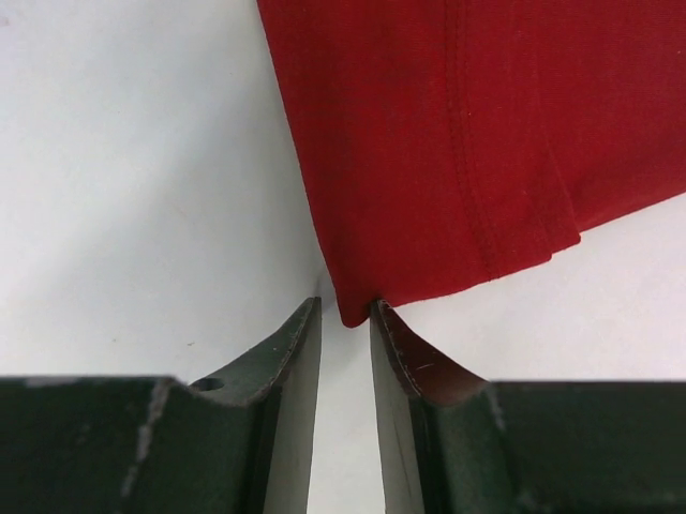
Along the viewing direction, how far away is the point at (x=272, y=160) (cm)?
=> 13.8 cm
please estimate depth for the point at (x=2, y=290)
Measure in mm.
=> 124 mm
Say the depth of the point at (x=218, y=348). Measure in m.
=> 0.147 m
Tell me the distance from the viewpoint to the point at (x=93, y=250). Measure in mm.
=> 129 mm
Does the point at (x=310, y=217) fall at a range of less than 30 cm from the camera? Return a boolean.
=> True
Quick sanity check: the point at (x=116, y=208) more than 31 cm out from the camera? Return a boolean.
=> False
